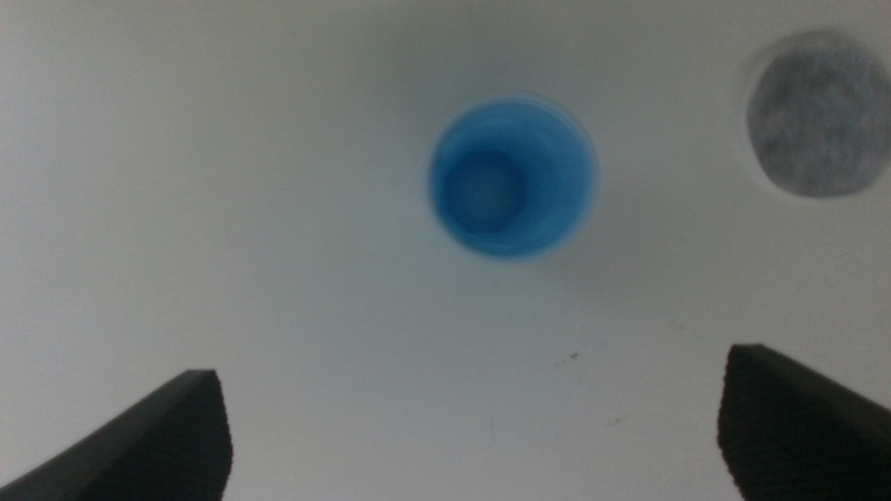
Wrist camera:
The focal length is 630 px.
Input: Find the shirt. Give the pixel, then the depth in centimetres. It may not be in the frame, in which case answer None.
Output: None
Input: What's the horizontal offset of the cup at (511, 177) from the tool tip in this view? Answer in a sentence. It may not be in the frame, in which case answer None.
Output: The horizontal offset in the image from the tool tip to the cup at (511, 177) is 3 cm right.
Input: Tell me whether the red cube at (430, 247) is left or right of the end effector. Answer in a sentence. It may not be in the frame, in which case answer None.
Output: None
